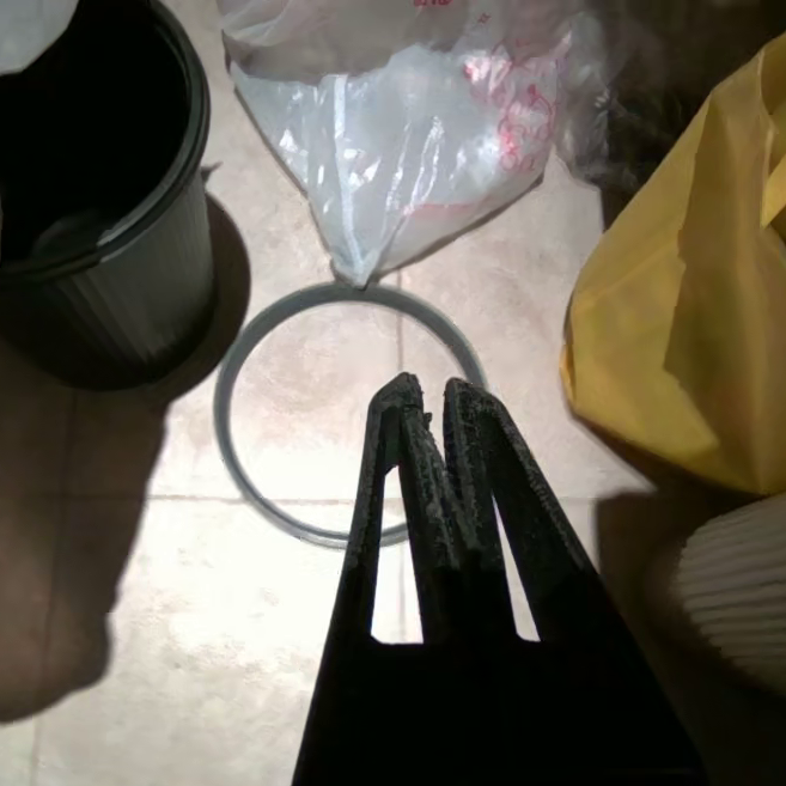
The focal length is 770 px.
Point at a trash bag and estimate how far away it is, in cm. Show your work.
Pixel: (410, 97)
Opposite edges: (268, 141), (603, 141)
Size in the image = 603 - 268 = 335 px
Real size ≈ 33.7 cm
Distance = focal length · real size / size in the image = 770 · 33.7 / 335 = 77.5 cm
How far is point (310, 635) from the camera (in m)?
0.652
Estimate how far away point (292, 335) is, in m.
0.731
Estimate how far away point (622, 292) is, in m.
0.640
